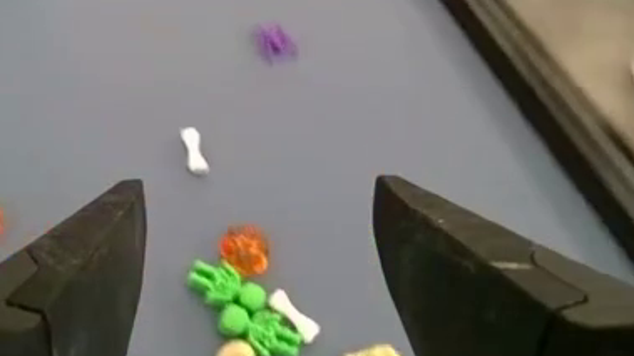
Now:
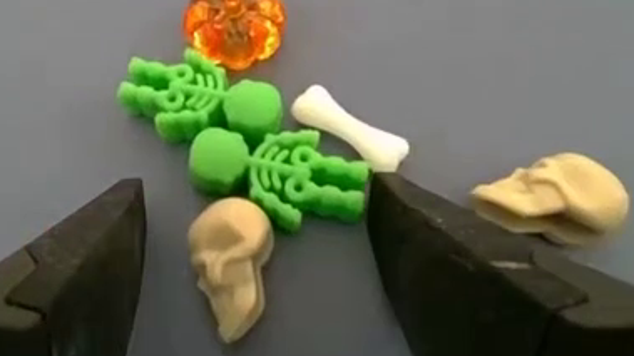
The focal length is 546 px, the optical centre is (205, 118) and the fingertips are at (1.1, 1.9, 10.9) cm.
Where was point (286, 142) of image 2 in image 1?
[266, 317]
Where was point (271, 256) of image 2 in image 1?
out of view
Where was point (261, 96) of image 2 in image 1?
[257, 292]
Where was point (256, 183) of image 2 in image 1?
[251, 335]
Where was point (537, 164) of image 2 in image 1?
[372, 348]
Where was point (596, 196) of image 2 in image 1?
out of view
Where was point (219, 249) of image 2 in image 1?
out of view
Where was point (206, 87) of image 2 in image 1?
[232, 283]
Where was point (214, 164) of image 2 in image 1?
[233, 322]
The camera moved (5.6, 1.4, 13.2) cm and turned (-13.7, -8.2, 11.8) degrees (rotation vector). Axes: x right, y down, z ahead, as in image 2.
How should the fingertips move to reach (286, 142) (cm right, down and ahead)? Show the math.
Match in image 1: (266, 317)
Lens distortion: small
With the camera's turn undone = (266, 317) rotated by (13.7, 8.2, -11.8) degrees = (367, 159)
Shift in x = 367 − 286 = 81 px
Pixels from centre = 367 − 205 = 162 px
Depth = (focal length × move right − pixels from centre × move ahead) / shift = (546 × 5.6 − 162 × 13.2) / 81 = (3057.6 − 2138.4) / 81 = 919.2 / 81 = 11.3 cm
Right of the camera = (x − centre x) × depth / focal length = (286 − 205) × 11.3 / 546 = 1.7 cm
Down from the camera = (y − centre y) × depth / focal length = (142 − 118) × 11.3 / 546 = 0.5 cm
From the fingertips = (right, down, depth) − fingertips = (1.7, 0.5, 11.3) − (1.1, 1.9, 10.9) = (0.6, -1.4, 0.4) cm
Between the fingers? maybe
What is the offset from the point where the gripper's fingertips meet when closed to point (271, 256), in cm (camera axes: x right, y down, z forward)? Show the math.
Match in image 1: out of view, so can't triangulate
Depth ≈ 10.7 cm
Right of the camera = (x − centre x) × depth / focal length = (271 − 205) × 10.7 / 546 = 1.3 cm
Down from the camera = (y − centre y) × depth / focal length = (256 − 118) × 10.7 / 546 = 2.7 cm
From the fingertips = (right, down, depth) − fingertips = (1.3, 2.7, 10.7) − (1.1, 1.9, 10.9) = (0.2, 0.8, -0.2) cm
Between the fingers? yes
